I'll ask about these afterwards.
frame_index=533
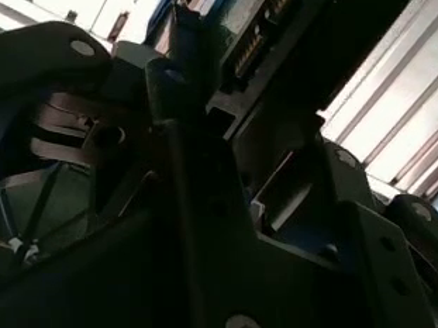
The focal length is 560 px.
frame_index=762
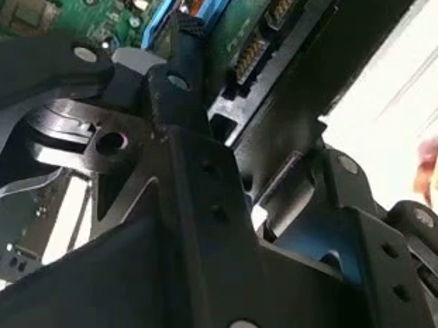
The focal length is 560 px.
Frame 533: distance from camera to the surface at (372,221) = 101 mm
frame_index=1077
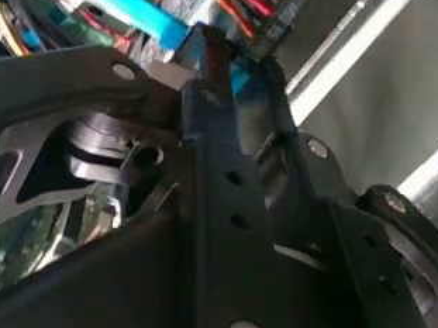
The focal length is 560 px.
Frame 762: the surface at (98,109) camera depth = 112 mm
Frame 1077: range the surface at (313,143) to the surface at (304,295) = 48 mm
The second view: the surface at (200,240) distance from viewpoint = 76 mm
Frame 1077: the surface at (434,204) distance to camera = 171 mm
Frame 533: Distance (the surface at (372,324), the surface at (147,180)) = 42 mm
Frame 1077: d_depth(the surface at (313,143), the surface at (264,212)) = 39 mm
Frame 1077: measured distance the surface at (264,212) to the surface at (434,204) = 101 mm
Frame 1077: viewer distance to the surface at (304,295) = 87 mm
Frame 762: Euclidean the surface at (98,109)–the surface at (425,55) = 414 mm
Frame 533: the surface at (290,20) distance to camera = 111 mm
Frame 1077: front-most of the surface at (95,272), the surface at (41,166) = the surface at (95,272)
